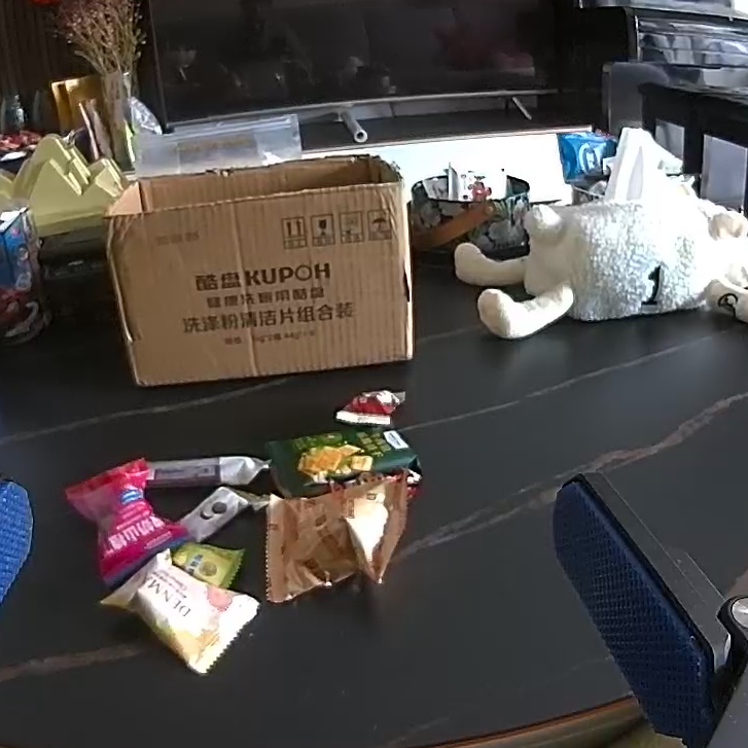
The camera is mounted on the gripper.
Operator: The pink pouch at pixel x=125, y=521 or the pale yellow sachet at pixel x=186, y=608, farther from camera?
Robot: the pink pouch
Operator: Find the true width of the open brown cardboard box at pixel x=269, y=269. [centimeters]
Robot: around 23.2 cm
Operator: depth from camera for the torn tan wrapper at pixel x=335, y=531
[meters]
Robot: around 0.306 m
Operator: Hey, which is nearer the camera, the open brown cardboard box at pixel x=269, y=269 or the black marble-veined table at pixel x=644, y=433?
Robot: the black marble-veined table
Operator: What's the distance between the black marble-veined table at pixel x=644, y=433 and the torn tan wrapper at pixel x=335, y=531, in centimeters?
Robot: around 24.3 cm
